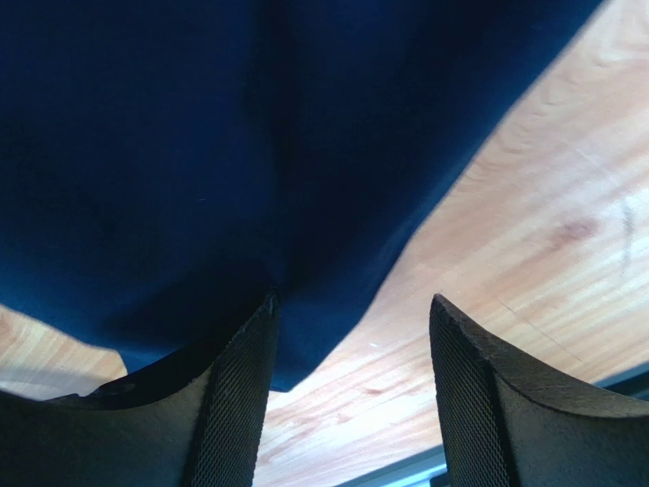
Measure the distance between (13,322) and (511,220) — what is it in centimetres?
19.4

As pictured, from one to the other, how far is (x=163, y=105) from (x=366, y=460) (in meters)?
0.278

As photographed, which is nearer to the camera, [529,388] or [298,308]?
[529,388]

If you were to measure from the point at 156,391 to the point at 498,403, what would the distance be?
0.057 metres

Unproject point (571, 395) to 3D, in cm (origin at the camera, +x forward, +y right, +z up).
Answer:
(6.8, 3.9, -2.4)

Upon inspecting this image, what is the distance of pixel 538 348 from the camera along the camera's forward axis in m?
0.203

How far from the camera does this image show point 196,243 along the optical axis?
146 millimetres

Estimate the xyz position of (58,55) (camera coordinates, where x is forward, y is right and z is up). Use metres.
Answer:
(0.105, -0.059, 0.042)

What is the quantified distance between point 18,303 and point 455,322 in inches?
5.68

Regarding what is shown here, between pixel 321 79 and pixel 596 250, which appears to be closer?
pixel 321 79

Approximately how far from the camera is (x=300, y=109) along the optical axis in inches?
4.51

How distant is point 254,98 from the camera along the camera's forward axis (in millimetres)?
113

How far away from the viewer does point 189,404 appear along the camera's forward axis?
0.072m

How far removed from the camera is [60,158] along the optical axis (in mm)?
123

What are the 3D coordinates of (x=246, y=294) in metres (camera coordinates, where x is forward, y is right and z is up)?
(0.163, -0.027, -0.018)

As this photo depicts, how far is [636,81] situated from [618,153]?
0.88 inches

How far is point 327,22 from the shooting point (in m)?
0.099

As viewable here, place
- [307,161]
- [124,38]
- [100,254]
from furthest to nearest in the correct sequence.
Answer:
[100,254] → [307,161] → [124,38]

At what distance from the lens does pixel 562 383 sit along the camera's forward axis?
0.252 feet

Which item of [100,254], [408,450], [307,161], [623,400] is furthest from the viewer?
[408,450]

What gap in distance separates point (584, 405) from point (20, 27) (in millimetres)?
129

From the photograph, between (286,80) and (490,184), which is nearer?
(286,80)

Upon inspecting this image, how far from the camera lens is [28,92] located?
0.362 ft
